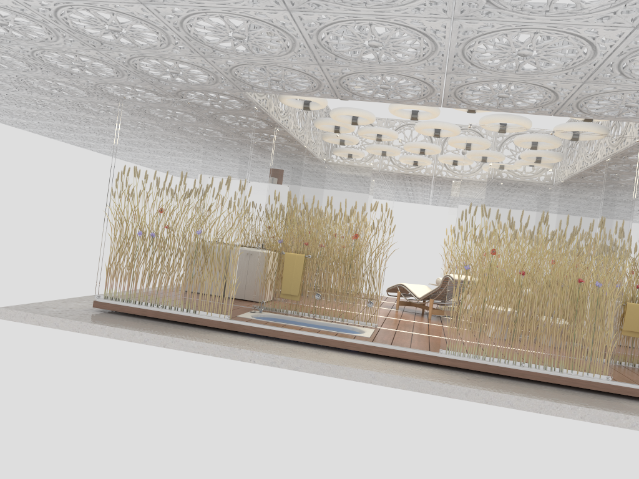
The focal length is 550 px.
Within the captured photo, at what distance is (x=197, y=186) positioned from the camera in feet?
22.2

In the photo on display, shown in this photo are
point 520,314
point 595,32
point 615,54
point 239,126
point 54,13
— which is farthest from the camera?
point 239,126

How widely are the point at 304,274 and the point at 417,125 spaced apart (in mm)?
2968

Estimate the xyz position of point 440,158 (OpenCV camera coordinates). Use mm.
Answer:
(2440, -1645, 11181)

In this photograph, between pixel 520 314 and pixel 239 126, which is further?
pixel 239 126

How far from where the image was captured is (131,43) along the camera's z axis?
5.54 m

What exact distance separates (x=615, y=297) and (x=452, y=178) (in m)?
6.80

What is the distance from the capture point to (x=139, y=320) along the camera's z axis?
6.81m

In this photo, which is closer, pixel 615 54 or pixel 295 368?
pixel 615 54

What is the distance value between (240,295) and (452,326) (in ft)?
12.1

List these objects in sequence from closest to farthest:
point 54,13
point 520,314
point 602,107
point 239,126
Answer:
point 54,13
point 602,107
point 520,314
point 239,126

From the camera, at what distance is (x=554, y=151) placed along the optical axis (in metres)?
6.02

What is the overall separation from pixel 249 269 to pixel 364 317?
6.87 ft

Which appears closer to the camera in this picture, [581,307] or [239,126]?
[581,307]

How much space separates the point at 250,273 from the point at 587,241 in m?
4.82

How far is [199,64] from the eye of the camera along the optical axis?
5908mm

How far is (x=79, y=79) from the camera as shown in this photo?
729 cm

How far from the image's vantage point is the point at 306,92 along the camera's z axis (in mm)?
6492

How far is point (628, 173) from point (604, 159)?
0.91 ft

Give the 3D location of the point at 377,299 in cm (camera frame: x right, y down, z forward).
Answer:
(80, 82, 758)

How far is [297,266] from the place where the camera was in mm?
7712

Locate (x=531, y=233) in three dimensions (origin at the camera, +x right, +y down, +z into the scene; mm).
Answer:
(2313, -65, 6041)

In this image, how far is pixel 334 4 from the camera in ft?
13.0
